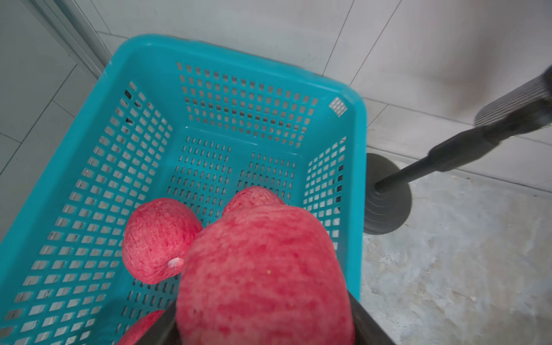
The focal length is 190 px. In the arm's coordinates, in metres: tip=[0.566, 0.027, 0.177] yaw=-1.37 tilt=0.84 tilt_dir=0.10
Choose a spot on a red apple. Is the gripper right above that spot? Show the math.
Red apple: pixel (164, 225)
Where the gripper would land: (268, 288)
Error right in the image ≈ -0.088 m
Error up in the image ≈ 0.039 m
Image right, in the arm's axes = (cos(yaw), sin(yaw)) = (cos(-1.37), sin(-1.37)) = (0.199, -0.980)
Image up, in the arm's axes = (-sin(yaw), cos(yaw)) = (0.980, 0.199)
Move = error right · image right + error up · image up = -0.088 · (0.199, -0.980) + 0.039 · (0.980, 0.199) = (0.021, 0.094) m
New position = tip + move = (0.566, 0.027) + (0.021, 0.094) = (0.587, 0.121) m
Distance to move = √(0.021² + 0.094²) = 0.096 m
Lined up (within 0.02 m)? 0.096 ≥ 0.02, so no
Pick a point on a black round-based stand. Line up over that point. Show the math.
Black round-based stand: pixel (388, 206)
Where the gripper would land: (268, 288)
Error right in the image ≈ 0.182 m
Error up in the image ≈ 0.076 m
Image right, in the arm's axes = (cos(yaw), sin(yaw)) = (cos(-1.37), sin(-1.37)) = (0.199, -0.980)
Image up, in the arm's axes = (-sin(yaw), cos(yaw)) = (0.980, 0.199)
Move = error right · image right + error up · image up = 0.182 · (0.199, -0.980) + 0.076 · (0.980, 0.199) = (0.111, -0.163) m
New position = tip + move = (0.566, 0.027) + (0.111, -0.163) = (0.677, -0.136) m
Distance to move = √(0.111² + (-0.163)²) = 0.197 m
Lined up already (within 0.02 m)? 0.197 ≥ 0.02, so no
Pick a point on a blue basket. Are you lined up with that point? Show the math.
Blue basket: pixel (200, 120)
Where the gripper would land: (268, 288)
Error right in the image ≈ -0.082 m
Error up in the image ≈ 0.183 m
Image right, in the arm's axes = (cos(yaw), sin(yaw)) = (cos(-1.37), sin(-1.37)) = (0.199, -0.980)
Image up, in the arm's axes = (-sin(yaw), cos(yaw)) = (0.980, 0.199)
Move = error right · image right + error up · image up = -0.082 · (0.199, -0.980) + 0.183 · (0.980, 0.199) = (0.163, 0.117) m
New position = tip + move = (0.566, 0.027) + (0.163, 0.117) = (0.729, 0.144) m
Distance to move = √(0.163² + 0.117²) = 0.201 m
Lined up (within 0.02 m)? 0.201 ≥ 0.02, so no
